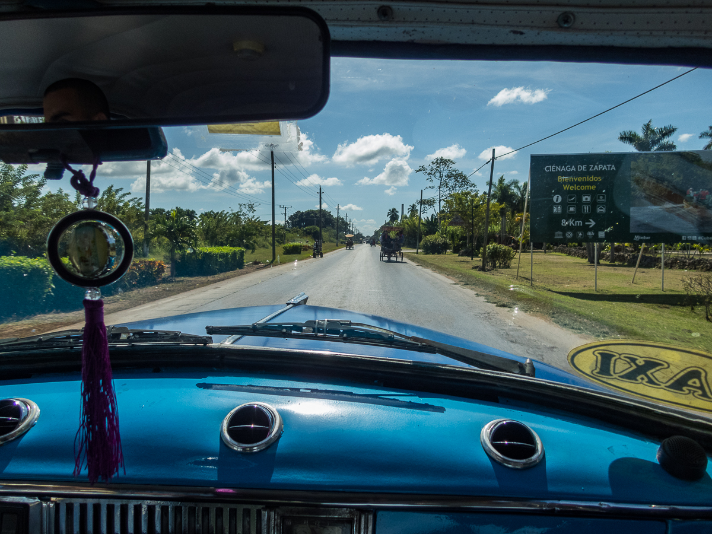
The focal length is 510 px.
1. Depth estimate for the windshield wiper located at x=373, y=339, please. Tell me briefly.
682 millimetres, roughly.
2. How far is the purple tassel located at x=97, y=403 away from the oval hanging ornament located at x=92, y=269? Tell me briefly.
~119 millimetres
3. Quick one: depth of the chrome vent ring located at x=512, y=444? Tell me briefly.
Its depth is about 448 millimetres.
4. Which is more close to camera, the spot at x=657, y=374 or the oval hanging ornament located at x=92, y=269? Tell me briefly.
Looks like the oval hanging ornament located at x=92, y=269.
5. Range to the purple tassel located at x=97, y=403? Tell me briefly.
I'd say 414 millimetres.
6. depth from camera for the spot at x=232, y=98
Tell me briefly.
The camera is 488 millimetres from the spot at x=232, y=98.
